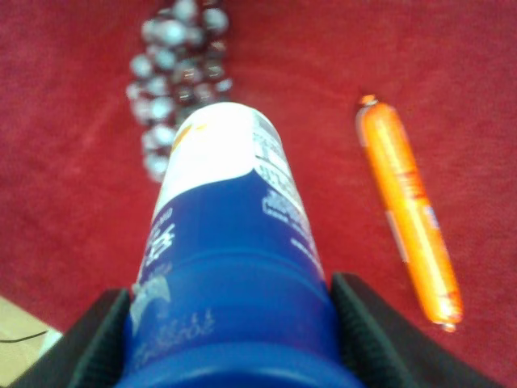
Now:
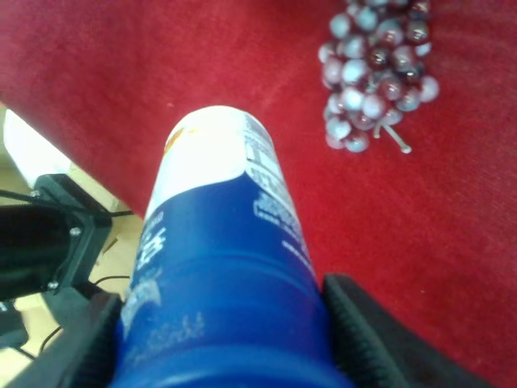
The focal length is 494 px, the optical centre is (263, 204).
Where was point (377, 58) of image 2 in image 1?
[181, 95]
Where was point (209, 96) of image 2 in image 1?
[25, 139]
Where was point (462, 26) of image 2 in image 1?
[259, 61]
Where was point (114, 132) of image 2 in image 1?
out of view
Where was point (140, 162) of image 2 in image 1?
out of view
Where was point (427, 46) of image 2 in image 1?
[228, 82]
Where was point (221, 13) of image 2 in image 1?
[29, 53]
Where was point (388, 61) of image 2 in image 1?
[193, 97]
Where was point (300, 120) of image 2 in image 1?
[123, 157]
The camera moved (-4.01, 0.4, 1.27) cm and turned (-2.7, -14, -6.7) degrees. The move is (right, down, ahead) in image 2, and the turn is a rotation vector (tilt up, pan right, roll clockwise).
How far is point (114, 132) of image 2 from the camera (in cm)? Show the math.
In image 1: out of view, so can't triangulate
Estimated depth ≈ 56.4 cm
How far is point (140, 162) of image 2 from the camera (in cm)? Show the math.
In image 1: out of view, so can't triangulate
Estimated depth ≈ 54.9 cm
